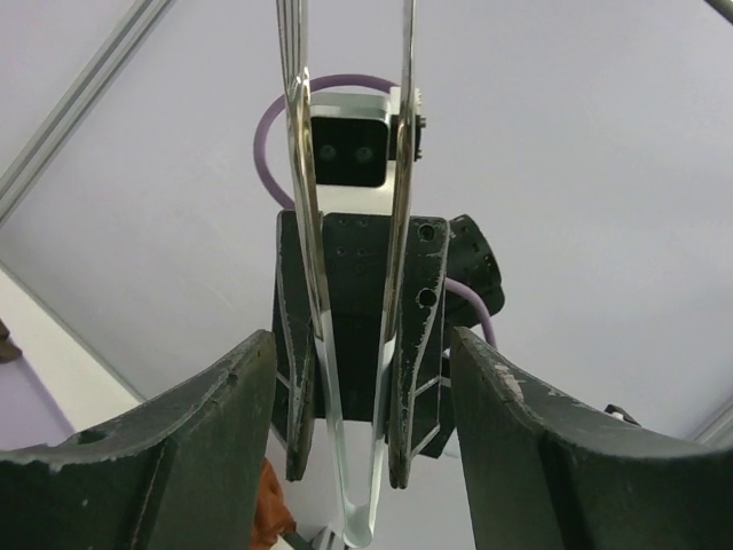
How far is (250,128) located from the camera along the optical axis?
0.74 m

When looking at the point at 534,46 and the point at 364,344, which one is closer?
the point at 364,344

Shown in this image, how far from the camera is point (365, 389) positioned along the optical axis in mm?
235

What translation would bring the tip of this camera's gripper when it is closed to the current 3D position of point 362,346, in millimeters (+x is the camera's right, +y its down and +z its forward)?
(-1, 15, 88)

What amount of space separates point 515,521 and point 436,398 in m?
0.14

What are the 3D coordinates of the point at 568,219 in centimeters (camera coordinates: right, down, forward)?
(29.1, -8.0, 70.9)

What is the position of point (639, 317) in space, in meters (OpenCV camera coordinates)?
(0.395, 0.062, 0.709)

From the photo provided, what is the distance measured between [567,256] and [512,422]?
0.69m

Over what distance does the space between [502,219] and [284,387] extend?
572 mm

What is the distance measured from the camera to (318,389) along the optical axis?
0.20 meters

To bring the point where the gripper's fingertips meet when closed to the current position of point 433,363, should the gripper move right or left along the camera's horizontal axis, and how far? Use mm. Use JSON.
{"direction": "right", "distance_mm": 32}

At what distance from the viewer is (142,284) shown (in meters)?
0.78

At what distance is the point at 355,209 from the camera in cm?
25.4

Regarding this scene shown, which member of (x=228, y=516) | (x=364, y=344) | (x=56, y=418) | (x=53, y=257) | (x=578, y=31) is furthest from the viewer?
(x=53, y=257)

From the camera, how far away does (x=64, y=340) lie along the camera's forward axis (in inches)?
26.74

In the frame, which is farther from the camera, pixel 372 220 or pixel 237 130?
pixel 237 130

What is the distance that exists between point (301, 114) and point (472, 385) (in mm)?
88

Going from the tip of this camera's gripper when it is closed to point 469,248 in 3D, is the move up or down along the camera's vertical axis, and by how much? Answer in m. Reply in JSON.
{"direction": "up", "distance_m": 0.036}

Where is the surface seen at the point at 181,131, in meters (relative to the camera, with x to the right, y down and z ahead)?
(-0.282, -0.219, 0.753)

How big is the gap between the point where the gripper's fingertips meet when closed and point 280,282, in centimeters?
7.9

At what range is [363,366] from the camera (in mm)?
236

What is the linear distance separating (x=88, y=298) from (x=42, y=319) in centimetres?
10.9

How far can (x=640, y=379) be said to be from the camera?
0.71 metres

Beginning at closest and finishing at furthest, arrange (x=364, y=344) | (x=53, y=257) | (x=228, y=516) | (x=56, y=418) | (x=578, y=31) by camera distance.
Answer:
(x=228, y=516) < (x=364, y=344) < (x=56, y=418) < (x=578, y=31) < (x=53, y=257)

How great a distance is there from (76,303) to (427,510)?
645 millimetres

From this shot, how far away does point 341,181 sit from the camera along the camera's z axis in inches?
10.00
